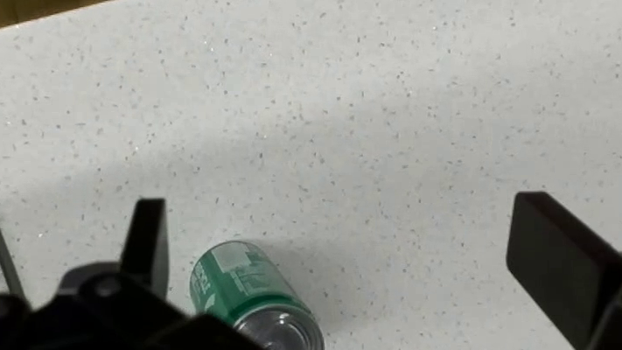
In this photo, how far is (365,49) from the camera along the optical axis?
16.11 inches

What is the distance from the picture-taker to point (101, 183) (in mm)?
374

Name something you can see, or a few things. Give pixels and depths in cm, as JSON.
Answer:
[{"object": "can", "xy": [243, 281], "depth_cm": 34.8}]

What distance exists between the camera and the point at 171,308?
0.352ft

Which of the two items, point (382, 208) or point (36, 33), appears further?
point (382, 208)

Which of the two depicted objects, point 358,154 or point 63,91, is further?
point 358,154

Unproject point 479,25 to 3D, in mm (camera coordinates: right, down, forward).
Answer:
(107, -96, 430)

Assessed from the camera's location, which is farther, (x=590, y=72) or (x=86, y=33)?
(x=590, y=72)

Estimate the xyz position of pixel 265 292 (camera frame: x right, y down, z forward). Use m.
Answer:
(-0.024, 0.061, 0.334)

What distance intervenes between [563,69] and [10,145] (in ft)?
1.18

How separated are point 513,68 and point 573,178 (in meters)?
0.09

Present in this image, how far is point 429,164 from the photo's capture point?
17.43 inches

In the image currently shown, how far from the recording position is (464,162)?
45.0 cm

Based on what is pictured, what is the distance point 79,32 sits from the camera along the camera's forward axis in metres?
0.35

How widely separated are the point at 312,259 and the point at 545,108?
18.7 centimetres

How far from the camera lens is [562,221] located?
0.495ft

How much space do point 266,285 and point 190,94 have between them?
124 millimetres

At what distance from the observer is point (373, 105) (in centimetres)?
42.0
